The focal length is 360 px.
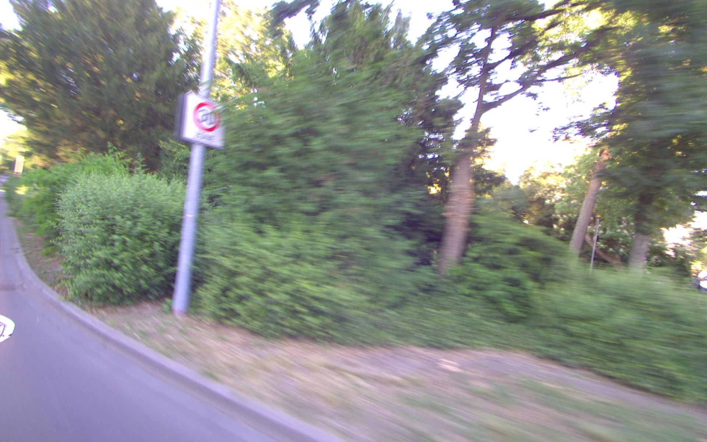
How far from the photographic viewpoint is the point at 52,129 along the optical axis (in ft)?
48.5

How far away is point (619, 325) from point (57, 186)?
11.1 m

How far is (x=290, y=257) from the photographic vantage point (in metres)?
4.58

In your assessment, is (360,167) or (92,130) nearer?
(360,167)

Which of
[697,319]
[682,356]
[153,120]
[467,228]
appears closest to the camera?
[682,356]

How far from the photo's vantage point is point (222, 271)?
4.68 metres

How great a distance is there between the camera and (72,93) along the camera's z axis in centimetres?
1412

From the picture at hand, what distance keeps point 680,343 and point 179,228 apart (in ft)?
23.2

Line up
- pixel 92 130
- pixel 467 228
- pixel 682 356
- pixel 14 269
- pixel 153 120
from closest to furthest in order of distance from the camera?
pixel 682 356 → pixel 467 228 → pixel 14 269 → pixel 92 130 → pixel 153 120

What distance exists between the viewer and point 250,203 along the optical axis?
4979mm

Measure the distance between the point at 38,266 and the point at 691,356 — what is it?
10307mm

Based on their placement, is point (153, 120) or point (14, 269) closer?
point (14, 269)

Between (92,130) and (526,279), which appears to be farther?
(92,130)

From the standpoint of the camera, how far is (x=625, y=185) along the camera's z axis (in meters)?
7.97

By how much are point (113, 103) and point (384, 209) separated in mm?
13129

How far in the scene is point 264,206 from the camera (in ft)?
16.5

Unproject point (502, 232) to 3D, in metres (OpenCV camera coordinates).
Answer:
(2.57, 0.03, 6.33)

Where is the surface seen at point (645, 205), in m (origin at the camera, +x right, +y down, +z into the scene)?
(7.38, -0.61, 9.24)

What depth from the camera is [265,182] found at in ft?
16.8

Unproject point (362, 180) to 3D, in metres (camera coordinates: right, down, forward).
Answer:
(0.10, -0.65, 4.86)

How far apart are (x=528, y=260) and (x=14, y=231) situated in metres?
14.5

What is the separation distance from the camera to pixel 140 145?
14.2 m

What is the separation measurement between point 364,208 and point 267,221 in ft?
4.51
